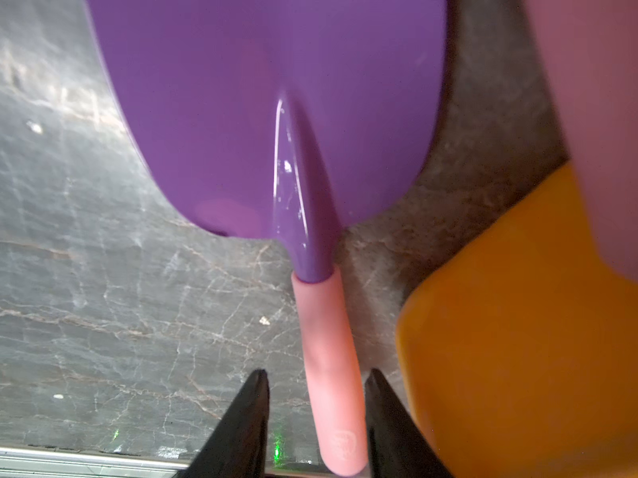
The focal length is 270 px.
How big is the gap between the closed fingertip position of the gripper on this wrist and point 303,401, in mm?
96

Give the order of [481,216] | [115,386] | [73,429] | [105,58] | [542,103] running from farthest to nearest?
[73,429]
[115,386]
[481,216]
[542,103]
[105,58]

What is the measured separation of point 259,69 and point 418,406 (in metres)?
0.10

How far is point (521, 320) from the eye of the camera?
7.0 centimetres

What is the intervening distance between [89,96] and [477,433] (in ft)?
0.40

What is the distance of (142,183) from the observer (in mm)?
77

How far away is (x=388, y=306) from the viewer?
0.12 metres

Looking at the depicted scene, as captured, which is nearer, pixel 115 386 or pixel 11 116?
pixel 11 116

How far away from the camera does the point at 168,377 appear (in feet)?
0.47

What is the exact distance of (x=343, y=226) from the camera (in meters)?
0.09

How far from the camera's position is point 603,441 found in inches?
1.92

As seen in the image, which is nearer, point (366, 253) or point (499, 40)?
point (499, 40)

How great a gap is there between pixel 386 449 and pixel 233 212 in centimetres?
7.4

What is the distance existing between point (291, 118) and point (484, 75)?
2.00 inches

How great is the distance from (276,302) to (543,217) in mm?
95

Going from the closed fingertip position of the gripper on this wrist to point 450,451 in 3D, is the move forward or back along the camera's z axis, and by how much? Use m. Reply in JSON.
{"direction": "back", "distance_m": 0.025}

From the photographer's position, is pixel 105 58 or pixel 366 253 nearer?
pixel 105 58

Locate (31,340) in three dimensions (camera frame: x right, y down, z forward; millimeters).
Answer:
(-124, 41, 114)

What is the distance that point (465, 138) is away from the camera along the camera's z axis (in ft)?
0.26

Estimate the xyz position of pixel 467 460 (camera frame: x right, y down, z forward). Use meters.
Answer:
(0.035, 0.049, 0.066)

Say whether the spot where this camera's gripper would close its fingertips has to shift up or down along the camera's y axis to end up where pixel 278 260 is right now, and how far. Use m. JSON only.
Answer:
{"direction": "up", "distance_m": 0.041}

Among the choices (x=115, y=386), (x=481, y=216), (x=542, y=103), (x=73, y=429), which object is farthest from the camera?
(x=73, y=429)

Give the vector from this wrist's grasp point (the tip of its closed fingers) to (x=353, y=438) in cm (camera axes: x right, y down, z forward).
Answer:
(1.6, 3.2, 2.3)

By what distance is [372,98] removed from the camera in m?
0.07

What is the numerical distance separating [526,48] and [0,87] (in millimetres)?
126

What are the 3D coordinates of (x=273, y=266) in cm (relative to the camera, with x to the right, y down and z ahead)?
(-1.7, 1.0, 10.3)

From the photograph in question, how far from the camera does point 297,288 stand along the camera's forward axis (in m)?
0.09
